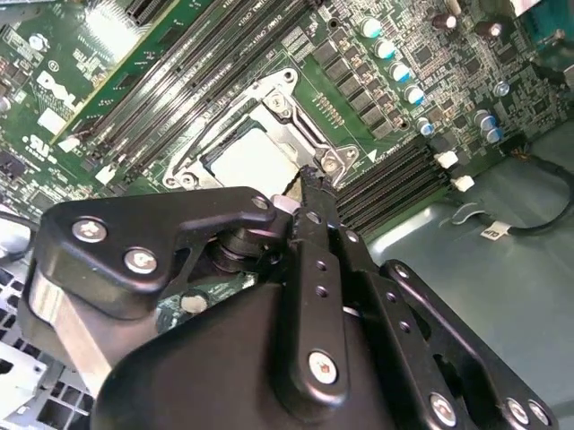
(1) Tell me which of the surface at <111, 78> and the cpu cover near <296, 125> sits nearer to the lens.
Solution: surface at <111, 78>
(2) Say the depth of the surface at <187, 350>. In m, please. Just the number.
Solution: 0.060
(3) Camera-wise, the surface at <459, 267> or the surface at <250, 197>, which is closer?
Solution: surface at <250, 197>
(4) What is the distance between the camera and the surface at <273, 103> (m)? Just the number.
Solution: 0.185
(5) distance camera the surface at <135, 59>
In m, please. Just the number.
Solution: 0.153
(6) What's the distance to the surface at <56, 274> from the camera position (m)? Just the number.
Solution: 0.065
